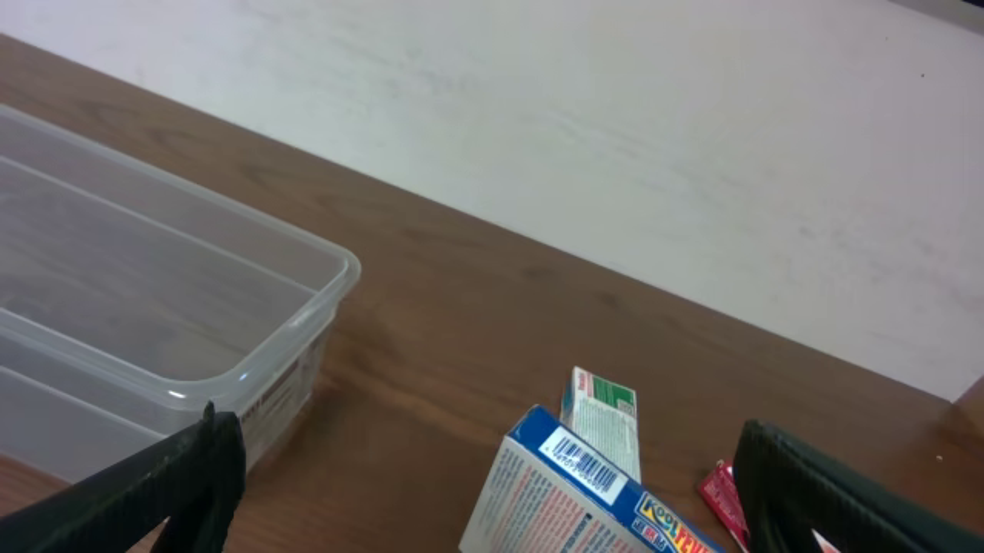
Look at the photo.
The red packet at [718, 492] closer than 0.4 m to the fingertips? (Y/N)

Y

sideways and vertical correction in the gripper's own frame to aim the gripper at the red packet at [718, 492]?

right: 0.154 m and down: 0.200 m

